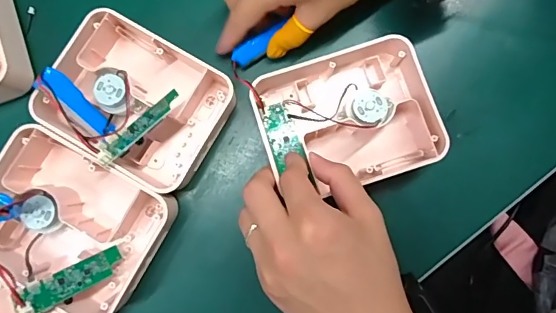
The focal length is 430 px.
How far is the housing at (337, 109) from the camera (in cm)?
33.1
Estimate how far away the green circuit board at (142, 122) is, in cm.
30.2
